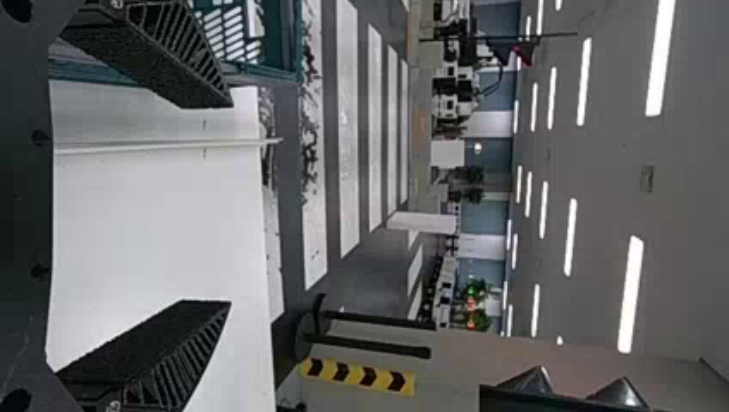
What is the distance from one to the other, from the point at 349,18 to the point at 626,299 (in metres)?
3.81

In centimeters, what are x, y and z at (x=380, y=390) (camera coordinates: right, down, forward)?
(10.6, 122.5, 243.3)

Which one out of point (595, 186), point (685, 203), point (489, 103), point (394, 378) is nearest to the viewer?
point (394, 378)

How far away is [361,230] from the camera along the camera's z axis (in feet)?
12.82

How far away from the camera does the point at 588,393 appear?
2.27 m

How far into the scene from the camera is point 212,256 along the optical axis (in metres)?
0.53

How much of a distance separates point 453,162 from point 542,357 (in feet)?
21.40

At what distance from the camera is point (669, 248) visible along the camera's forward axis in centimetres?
302.5

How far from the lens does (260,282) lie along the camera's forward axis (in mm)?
656

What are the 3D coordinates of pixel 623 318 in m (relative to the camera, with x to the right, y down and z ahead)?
(2.618, 1.160, 3.739)

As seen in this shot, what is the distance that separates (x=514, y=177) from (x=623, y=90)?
8.16 meters

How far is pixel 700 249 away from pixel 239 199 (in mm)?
3315

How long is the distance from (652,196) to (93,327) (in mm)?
4170

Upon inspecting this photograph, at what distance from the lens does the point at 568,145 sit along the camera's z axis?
637.0 centimetres

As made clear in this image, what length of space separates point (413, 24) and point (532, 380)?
5.71 meters

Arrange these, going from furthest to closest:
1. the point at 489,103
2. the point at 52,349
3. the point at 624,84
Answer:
the point at 489,103, the point at 624,84, the point at 52,349

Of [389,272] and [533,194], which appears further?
[533,194]

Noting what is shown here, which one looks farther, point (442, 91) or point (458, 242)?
point (458, 242)

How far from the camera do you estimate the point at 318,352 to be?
8.762ft

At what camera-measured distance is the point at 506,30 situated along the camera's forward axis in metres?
12.03

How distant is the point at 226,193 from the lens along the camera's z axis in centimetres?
55.7

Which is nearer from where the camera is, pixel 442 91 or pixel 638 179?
pixel 638 179

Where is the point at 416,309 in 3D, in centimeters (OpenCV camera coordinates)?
(117.5, 238.3, 838.6)
